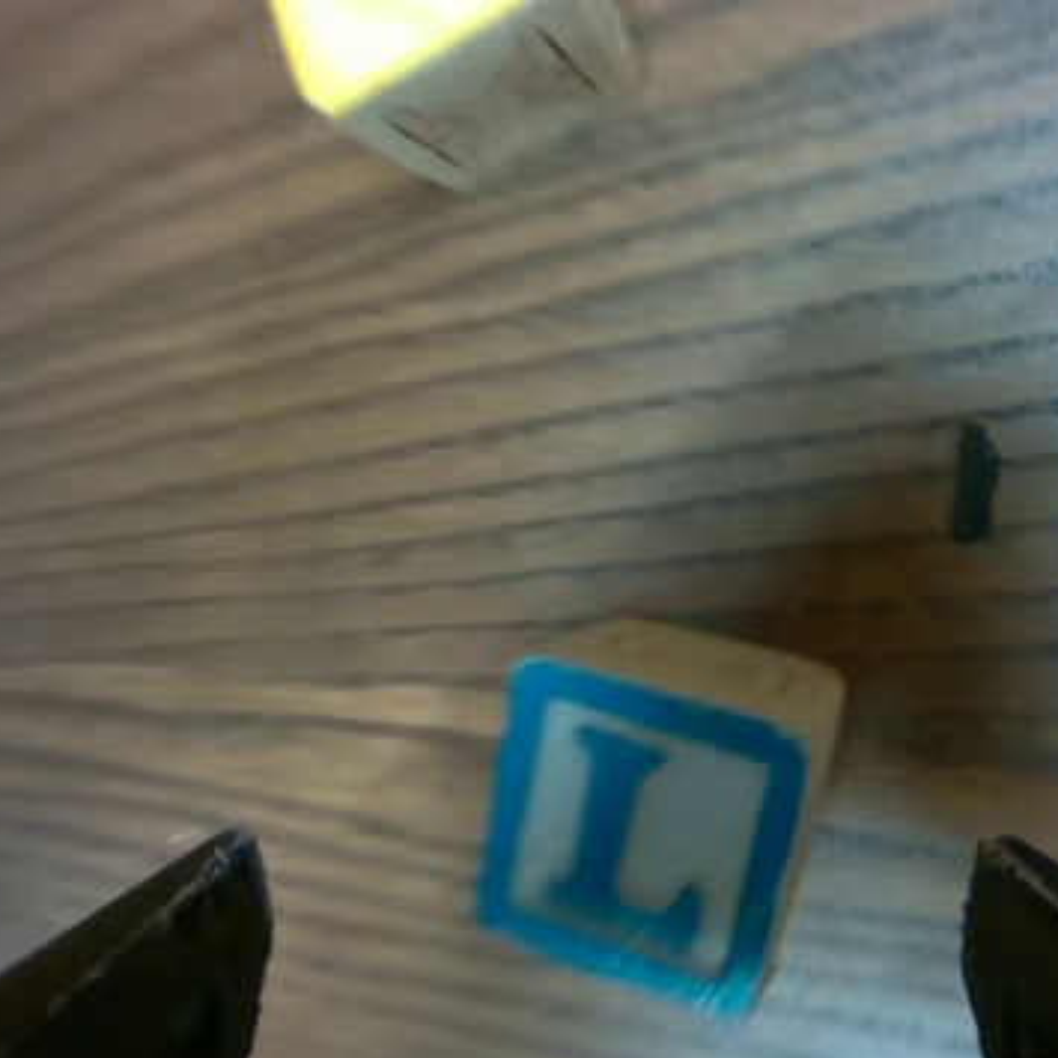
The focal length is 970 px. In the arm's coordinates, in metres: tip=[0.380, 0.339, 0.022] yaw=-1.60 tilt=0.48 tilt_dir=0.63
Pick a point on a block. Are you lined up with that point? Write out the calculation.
Block: at (669, 740)
Going straight down, the gripper lands at: (609, 887)
Offset right in the picture: about 0.006 m
Offset up in the picture: about 0.015 m
Picture right, in the arm's axes = (cos(yaw), sin(yaw)) = (cos(-1.60), sin(-1.60)) = (-0.029, -1.000)
Picture up, in the arm's axes = (-sin(yaw), cos(yaw)) = (1.000, -0.029)
Move = offset right * picture right + offset up * picture up = 0.006 * (-0.029, -1.000) + 0.015 * (1.000, -0.029) = (0.015, -0.006) m
Target = tip + move = (0.380, 0.339) + (0.015, -0.006) = (0.395, 0.333) m
Length of the move = sqrt(0.015^2 + (-0.006)^2) = 0.016 m
Lined up (within 0.02 m)? 0.016 < 0.02, so yes
